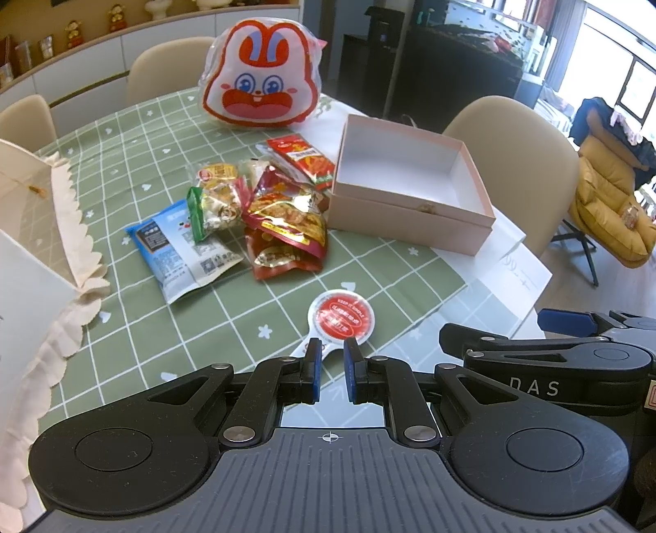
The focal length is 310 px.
<question>Is the pink box at <410, 213> farther from the camera than the red packet at <304, 158>, or is it the other way around?</question>
<answer>The red packet.</answer>
<question>How far does the camera sit from the rabbit-face bag at <260, 72>?</question>
<answer>Roughly 0.425 metres.</answer>
<question>Does the camera see pixel <444, 165> from a shorter distance than the round red-lidded cup at <340, 316>?</question>
<answer>No.</answer>
<question>Of pixel <417, 169> and the green checked cloth at <117, 258>, which lies nearer to the camera?</question>
<answer>The green checked cloth at <117, 258>.</answer>
<question>How far does pixel <240, 44> lie from the point of view of this shot?</question>
<answer>Roughly 0.388 metres.</answer>
<question>how much deeper in the frame is pixel <352, 14> than pixel <258, 118></question>
<answer>Roughly 1.610 metres.</answer>
<question>With pixel <65, 267> as zero, what's the depth of pixel <356, 99>?</question>
<answer>Roughly 1.899 metres.</answer>
<question>Let me check the distance from the green checked cloth at <117, 258> to pixel <258, 118>.</question>
<answer>Roughly 0.339 metres.</answer>
